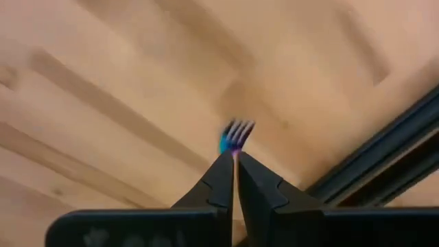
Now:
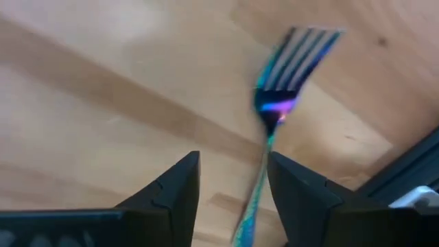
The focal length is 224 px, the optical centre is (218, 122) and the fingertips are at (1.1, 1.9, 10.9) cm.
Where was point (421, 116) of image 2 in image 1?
[314, 162]
